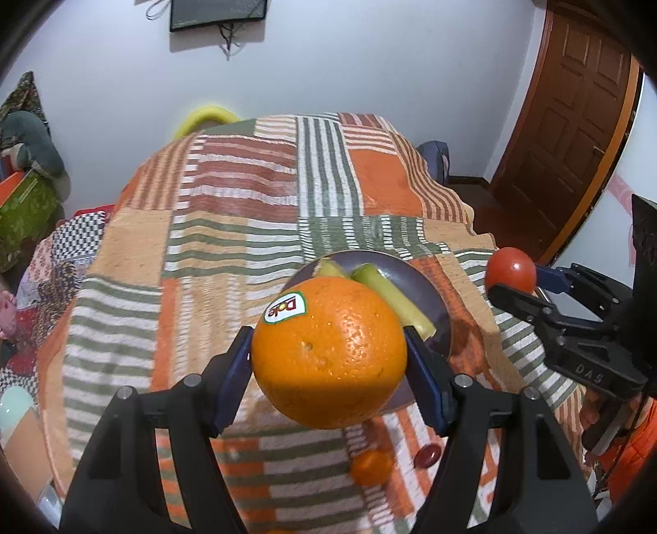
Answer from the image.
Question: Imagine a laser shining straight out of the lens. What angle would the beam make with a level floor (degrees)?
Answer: 49°

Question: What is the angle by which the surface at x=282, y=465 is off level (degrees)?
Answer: 0°

